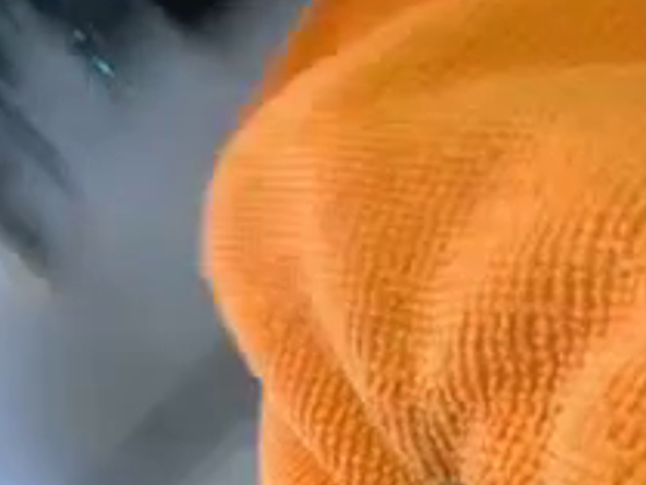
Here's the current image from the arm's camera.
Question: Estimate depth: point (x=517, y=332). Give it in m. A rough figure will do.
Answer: Roughly 0.09 meters.

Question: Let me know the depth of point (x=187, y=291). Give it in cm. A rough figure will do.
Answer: The camera is 237 centimeters from point (x=187, y=291).

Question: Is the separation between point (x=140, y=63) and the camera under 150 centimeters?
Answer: No.

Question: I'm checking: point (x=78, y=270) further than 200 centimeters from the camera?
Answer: Yes.

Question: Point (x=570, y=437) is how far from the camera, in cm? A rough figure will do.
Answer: Its depth is about 8 centimeters.

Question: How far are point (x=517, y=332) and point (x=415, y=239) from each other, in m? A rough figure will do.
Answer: Roughly 0.02 meters.

